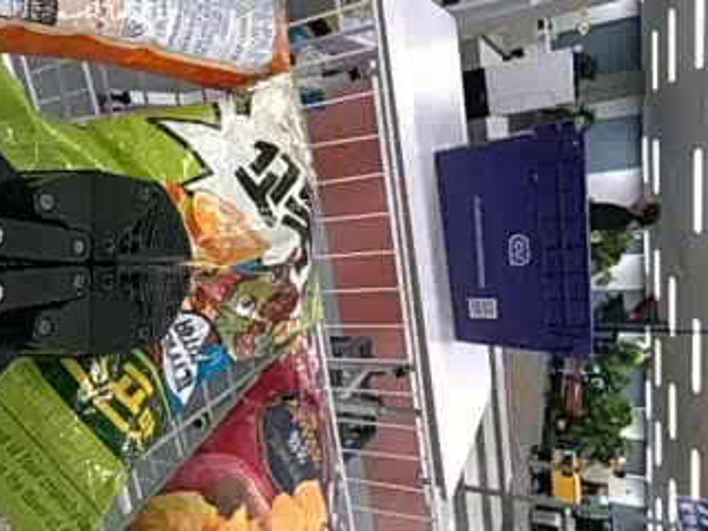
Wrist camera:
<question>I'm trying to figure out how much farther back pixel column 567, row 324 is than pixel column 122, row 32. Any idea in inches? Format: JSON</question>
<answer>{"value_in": 35.4}</answer>
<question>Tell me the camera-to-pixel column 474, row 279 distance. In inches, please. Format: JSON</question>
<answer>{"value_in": 46.3}</answer>
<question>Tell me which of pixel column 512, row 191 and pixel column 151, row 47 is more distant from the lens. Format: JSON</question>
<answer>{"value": "pixel column 512, row 191"}</answer>
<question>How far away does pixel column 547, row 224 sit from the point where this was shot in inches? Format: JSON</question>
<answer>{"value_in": 41.6}</answer>
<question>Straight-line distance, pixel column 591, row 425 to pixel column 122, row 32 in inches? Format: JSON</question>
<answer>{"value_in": 348.7}</answer>
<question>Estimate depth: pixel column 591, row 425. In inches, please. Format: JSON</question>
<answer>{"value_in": 302.2}</answer>
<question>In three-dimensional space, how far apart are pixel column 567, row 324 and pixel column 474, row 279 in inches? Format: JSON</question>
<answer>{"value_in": 9.1}</answer>
